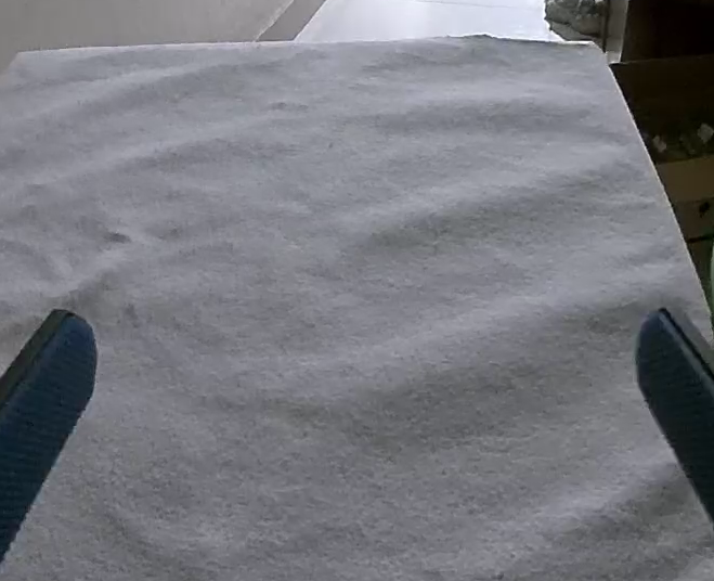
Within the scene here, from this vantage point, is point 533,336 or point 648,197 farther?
point 648,197

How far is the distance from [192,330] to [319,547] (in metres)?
0.13

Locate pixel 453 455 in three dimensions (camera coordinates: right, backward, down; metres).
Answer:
(0.040, -0.279, 0.072)

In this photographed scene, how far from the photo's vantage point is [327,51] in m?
0.52

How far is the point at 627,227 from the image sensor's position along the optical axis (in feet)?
1.19

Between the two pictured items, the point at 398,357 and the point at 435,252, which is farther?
the point at 435,252

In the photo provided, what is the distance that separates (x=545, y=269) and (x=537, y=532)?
0.489ft

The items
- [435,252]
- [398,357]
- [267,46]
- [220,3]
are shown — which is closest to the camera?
[398,357]

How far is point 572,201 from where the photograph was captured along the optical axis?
0.38 meters

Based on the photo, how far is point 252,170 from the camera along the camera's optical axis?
0.42 m

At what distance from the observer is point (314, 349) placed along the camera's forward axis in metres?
0.32

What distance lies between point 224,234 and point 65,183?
0.13 meters

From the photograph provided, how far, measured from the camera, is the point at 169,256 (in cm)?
37.0

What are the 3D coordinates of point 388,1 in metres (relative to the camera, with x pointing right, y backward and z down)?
(0.081, -1.600, -0.737)

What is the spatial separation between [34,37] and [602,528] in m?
0.80

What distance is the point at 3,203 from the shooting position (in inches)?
16.12

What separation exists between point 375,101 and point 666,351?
395mm

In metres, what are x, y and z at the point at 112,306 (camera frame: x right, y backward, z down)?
(-0.131, -0.345, 0.013)

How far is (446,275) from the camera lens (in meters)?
0.35

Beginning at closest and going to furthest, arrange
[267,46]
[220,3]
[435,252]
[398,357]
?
[398,357] → [435,252] → [267,46] → [220,3]

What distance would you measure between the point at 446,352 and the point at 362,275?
0.216ft

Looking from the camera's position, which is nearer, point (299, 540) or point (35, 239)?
point (299, 540)

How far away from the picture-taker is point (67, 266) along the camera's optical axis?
0.37 m
